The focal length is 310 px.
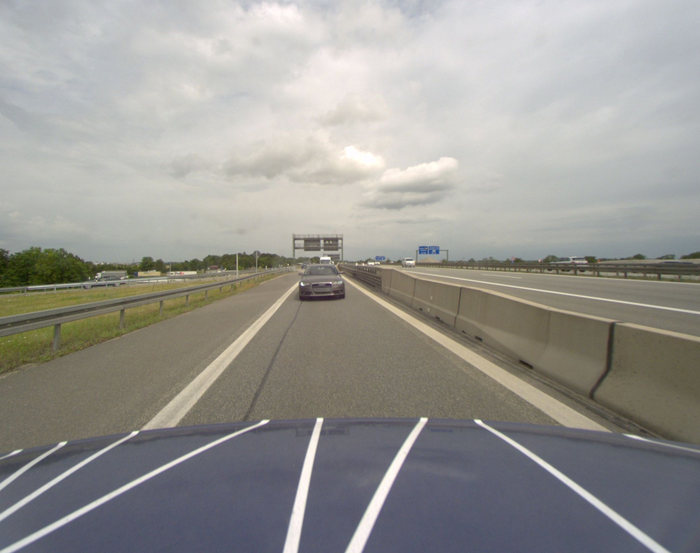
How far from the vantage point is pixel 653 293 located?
45.0 feet

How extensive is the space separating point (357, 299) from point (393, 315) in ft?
13.5

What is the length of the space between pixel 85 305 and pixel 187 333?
1122 centimetres

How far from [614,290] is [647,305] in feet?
15.9

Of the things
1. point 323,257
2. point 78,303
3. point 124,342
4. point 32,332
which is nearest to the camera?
point 32,332

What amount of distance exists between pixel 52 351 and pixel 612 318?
13.2m

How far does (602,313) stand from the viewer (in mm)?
9314

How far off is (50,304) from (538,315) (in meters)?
22.1

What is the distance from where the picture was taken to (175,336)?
7.04 metres

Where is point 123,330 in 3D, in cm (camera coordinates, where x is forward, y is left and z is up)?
(769, 608, -144)

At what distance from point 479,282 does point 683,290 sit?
8489 millimetres

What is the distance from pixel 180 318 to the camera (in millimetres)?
9719

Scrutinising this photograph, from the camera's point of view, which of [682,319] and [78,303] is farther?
[78,303]

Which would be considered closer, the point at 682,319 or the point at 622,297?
the point at 682,319

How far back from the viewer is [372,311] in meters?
10.2

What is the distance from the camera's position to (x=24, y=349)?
5.73 m

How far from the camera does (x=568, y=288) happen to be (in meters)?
16.0

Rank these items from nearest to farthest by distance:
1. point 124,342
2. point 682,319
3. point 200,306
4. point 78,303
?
point 124,342 < point 682,319 < point 200,306 < point 78,303

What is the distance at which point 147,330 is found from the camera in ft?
25.5

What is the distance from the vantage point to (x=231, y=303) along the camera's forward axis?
13.3 meters

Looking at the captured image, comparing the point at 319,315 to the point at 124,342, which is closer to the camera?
the point at 124,342

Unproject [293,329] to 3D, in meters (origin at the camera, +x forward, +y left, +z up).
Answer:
(7.56, 1.45, -1.32)

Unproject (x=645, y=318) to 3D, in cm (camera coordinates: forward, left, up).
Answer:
(876, -748, -105)
